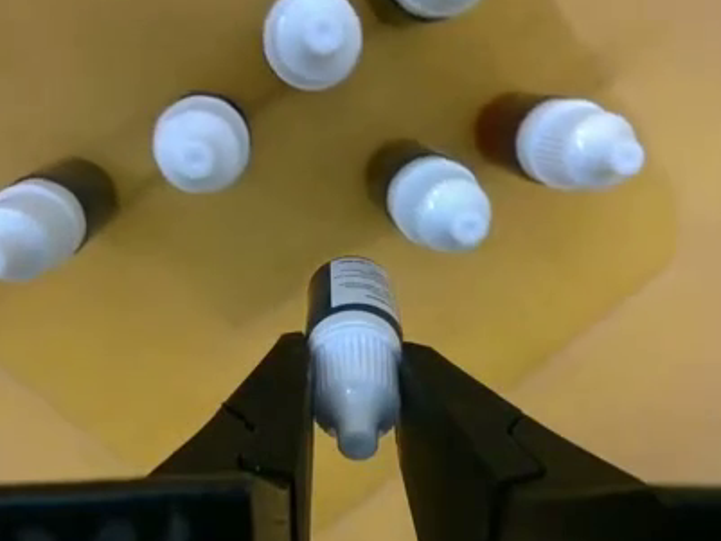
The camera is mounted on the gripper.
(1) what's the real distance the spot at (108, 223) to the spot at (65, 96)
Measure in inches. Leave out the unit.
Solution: 1.2
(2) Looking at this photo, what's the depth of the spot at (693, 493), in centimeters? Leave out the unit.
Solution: 3.9
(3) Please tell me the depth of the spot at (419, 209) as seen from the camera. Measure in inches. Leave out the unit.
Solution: 4.3
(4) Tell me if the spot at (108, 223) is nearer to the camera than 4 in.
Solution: no
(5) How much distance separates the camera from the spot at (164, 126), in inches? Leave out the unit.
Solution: 3.8
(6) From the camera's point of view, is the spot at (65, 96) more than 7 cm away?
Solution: yes
